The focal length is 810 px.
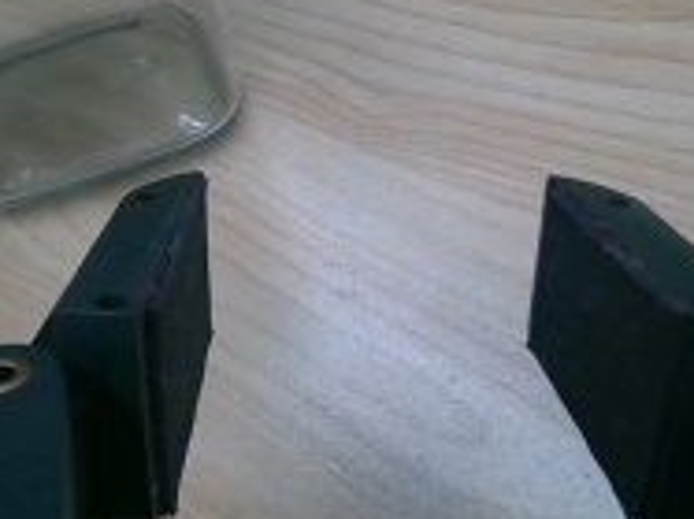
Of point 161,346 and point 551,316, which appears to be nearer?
point 161,346

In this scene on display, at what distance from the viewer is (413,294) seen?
0.152m

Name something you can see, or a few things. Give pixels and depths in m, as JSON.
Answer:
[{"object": "jar", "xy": [24, 27], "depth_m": 0.151}]

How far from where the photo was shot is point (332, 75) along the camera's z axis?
0.633ft

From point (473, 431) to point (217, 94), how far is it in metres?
0.094

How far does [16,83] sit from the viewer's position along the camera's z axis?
158 mm

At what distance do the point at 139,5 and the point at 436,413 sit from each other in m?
0.098

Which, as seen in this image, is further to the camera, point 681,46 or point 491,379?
point 681,46

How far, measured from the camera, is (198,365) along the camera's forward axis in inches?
3.76

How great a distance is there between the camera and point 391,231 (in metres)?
0.162

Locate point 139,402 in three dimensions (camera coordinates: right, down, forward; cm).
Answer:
(-1.9, 1.3, 7.3)

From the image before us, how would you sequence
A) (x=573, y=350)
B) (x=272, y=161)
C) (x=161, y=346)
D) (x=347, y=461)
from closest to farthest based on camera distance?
(x=161, y=346)
(x=573, y=350)
(x=347, y=461)
(x=272, y=161)

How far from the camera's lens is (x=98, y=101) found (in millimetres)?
168

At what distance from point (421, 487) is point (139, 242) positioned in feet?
0.221

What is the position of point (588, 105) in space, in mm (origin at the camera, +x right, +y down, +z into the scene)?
(53, -34, 179)

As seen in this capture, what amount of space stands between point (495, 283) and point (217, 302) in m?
0.053

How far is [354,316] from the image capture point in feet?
0.493

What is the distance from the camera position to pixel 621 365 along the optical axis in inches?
3.33
